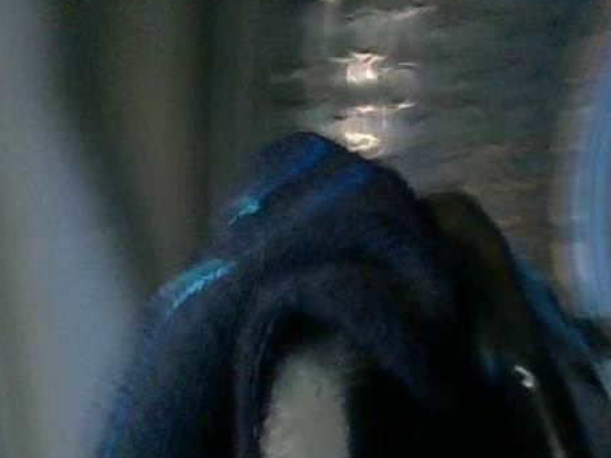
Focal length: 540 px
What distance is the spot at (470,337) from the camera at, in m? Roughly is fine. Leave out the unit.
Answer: 0.06
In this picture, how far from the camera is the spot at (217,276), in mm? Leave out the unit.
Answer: 63
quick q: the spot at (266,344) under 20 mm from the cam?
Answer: No
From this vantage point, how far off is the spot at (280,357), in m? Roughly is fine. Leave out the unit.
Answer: 0.06
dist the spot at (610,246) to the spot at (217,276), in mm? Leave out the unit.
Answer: 467
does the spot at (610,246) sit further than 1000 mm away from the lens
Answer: No
